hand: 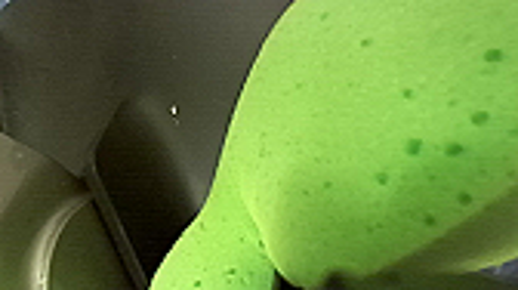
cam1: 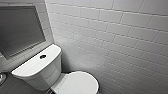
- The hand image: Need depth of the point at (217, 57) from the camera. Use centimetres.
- roughly 18.6 centimetres
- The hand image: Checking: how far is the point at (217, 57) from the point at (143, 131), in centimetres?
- roughly 7.4 centimetres
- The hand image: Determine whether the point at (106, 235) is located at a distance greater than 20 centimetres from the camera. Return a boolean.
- false
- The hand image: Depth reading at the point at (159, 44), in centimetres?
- roughly 20.0 centimetres
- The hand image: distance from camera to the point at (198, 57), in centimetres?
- roughly 19.0 centimetres
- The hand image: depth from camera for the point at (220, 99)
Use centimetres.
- roughly 18.7 centimetres
